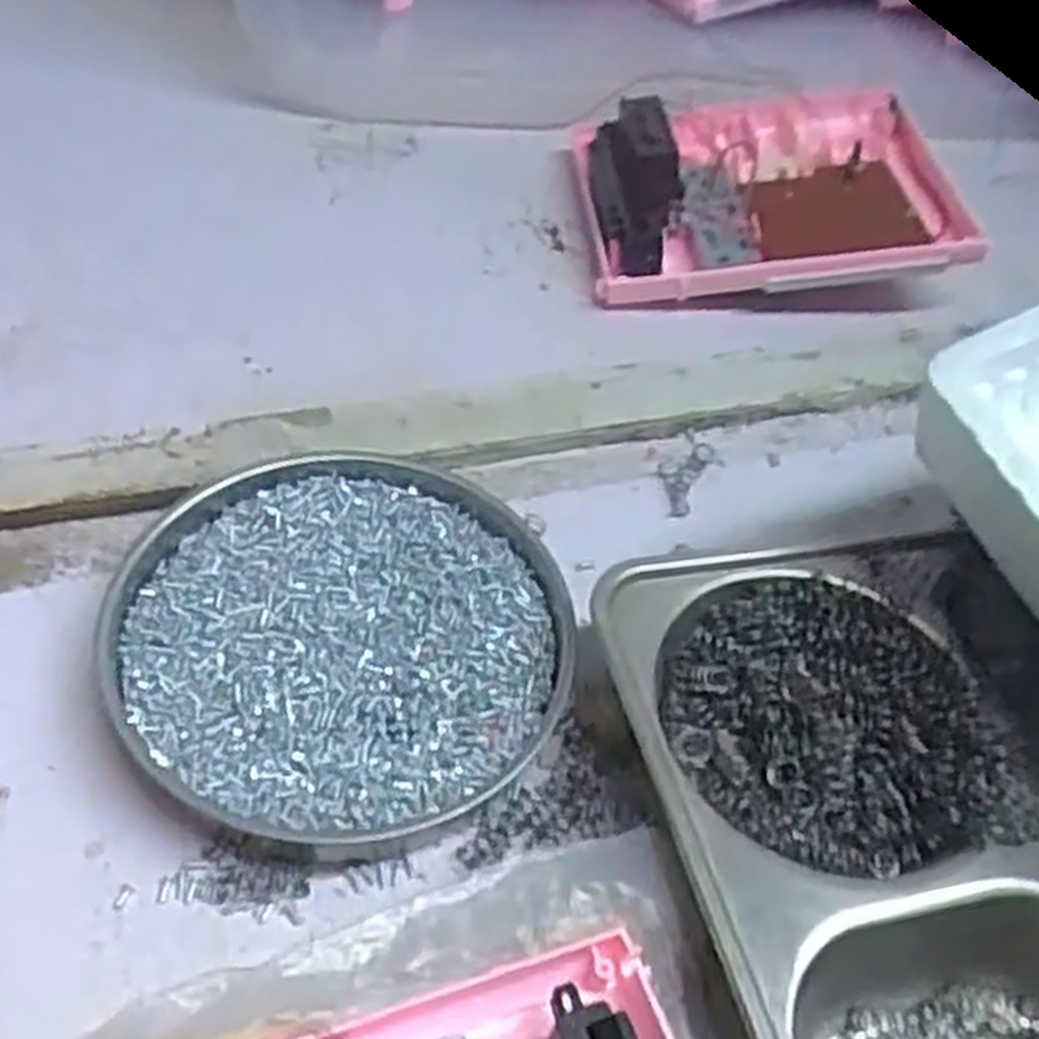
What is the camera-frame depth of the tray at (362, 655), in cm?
33.3
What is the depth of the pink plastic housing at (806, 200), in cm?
50.0
